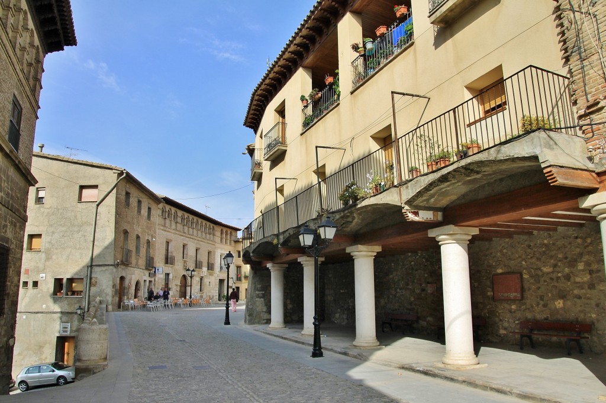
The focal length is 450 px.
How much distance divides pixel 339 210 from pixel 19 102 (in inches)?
412

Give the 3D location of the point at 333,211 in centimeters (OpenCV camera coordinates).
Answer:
(81, 27, 1201)

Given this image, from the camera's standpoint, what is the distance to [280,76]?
1977 cm

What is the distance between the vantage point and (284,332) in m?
17.2

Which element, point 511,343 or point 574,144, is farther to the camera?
point 511,343

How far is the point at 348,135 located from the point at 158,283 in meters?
32.9

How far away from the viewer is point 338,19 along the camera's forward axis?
1509 cm

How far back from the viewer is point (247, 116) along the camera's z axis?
24.4m

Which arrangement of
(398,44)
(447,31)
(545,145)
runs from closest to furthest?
(545,145) < (447,31) < (398,44)

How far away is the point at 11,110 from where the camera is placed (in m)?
13.3

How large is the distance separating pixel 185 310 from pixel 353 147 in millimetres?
23664

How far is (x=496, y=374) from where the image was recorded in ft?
26.8

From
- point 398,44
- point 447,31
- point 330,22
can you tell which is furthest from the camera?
point 330,22

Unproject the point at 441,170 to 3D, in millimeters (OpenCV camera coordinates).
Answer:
(2497, -556, 8211)

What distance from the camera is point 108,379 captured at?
9.12 meters

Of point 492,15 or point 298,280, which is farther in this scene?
point 298,280

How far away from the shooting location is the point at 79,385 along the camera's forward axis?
28.5ft

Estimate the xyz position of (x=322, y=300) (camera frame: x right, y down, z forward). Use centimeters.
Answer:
(90, 453, 2069)

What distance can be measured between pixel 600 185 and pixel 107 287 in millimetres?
30133

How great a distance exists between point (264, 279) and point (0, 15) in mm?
14213

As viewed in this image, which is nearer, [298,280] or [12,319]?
[12,319]

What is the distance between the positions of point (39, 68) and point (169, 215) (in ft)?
103

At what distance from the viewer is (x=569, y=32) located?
7352 millimetres
